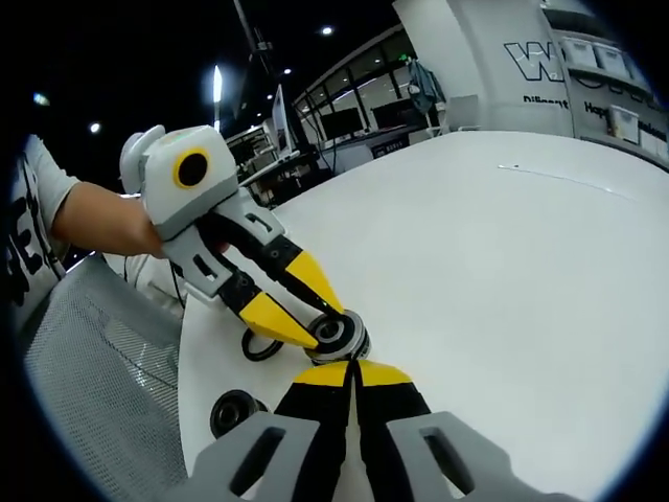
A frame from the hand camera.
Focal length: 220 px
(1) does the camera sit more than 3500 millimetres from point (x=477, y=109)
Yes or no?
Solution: no
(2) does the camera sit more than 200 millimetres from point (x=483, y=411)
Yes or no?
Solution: no
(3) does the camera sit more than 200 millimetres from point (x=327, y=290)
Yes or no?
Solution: no
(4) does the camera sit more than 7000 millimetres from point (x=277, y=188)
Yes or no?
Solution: no
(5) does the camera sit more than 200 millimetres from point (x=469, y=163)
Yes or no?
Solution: yes
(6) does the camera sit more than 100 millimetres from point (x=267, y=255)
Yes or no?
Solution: yes
